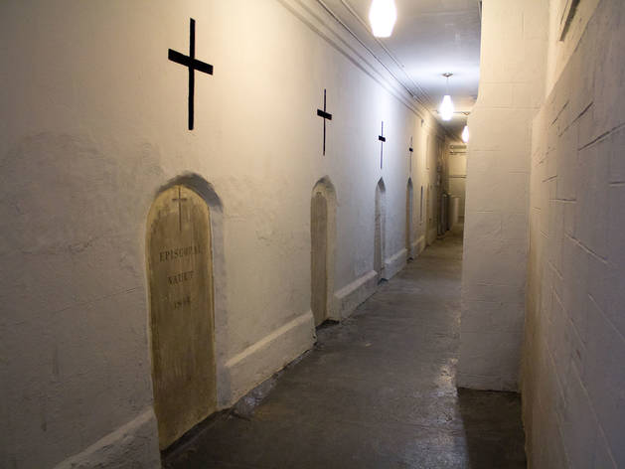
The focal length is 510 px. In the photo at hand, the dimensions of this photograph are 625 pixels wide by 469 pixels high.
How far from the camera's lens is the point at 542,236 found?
345 centimetres

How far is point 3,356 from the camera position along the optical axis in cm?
264

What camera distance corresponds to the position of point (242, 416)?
460cm

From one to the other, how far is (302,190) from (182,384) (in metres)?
2.84

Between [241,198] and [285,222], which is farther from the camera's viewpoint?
[285,222]

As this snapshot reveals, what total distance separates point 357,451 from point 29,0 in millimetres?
3721

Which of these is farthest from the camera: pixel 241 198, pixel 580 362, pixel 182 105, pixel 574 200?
pixel 241 198

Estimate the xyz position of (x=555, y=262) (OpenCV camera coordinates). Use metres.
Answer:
(1.22, 0.14, 2.58)

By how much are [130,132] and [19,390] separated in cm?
169

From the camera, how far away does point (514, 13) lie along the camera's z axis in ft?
16.3

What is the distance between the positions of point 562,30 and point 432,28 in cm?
430

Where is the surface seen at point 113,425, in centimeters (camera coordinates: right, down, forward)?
(-129, 125, 335)

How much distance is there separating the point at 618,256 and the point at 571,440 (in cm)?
84

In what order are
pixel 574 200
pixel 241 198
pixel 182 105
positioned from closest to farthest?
pixel 574 200, pixel 182 105, pixel 241 198

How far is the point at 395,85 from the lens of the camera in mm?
10787

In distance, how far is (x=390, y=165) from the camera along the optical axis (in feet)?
35.9

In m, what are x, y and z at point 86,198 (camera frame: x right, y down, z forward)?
(-1.35, -0.22, 3.09)

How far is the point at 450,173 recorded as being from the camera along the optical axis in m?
25.9

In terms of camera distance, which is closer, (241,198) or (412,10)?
(241,198)

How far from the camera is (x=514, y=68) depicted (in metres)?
5.01

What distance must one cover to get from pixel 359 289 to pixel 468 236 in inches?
138

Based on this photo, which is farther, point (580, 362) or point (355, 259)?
point (355, 259)

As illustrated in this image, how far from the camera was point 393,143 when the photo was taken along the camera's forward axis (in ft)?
36.7
